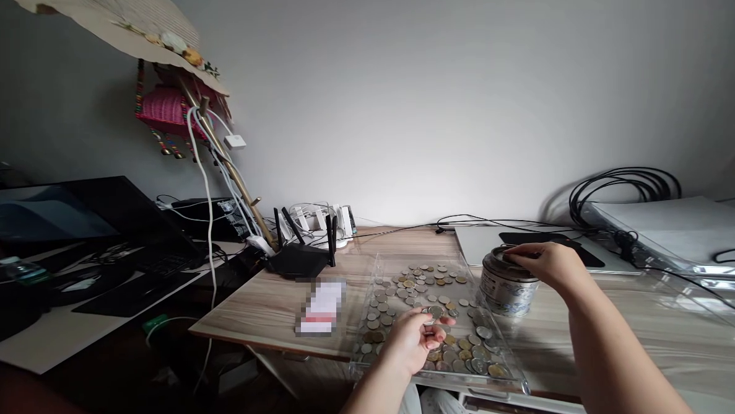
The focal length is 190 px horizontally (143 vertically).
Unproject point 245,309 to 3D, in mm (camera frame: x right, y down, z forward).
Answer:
(-296, 335, 473)

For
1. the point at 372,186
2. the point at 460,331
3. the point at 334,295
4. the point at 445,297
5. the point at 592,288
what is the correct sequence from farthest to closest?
the point at 372,186, the point at 334,295, the point at 445,297, the point at 460,331, the point at 592,288

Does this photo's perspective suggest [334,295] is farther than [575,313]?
Yes

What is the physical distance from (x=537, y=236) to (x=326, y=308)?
70.3 centimetres

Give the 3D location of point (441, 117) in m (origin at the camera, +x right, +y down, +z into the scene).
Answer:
(0.466, -0.745, 1.221)

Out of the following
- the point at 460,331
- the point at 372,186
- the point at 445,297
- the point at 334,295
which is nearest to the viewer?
the point at 460,331

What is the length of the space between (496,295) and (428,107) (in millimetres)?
1359

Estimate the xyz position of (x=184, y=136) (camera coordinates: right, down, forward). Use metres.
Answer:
(-0.648, -0.329, 0.720)

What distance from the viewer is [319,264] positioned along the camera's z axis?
577mm

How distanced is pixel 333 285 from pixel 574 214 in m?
0.848

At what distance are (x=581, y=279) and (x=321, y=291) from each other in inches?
19.66

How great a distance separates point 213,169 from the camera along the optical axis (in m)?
0.906

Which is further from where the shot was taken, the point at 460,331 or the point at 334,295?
the point at 334,295

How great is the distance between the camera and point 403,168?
1.255 meters

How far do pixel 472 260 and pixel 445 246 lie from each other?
13.0 cm

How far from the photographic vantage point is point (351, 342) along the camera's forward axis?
0.346 metres

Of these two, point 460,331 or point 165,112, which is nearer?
point 460,331

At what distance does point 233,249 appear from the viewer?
922 millimetres

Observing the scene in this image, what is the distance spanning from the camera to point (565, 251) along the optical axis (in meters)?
0.273

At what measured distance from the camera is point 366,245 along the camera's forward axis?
75.2 cm

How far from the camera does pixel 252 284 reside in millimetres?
561

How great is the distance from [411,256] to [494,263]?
0.955 ft

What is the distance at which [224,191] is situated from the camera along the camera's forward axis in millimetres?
979
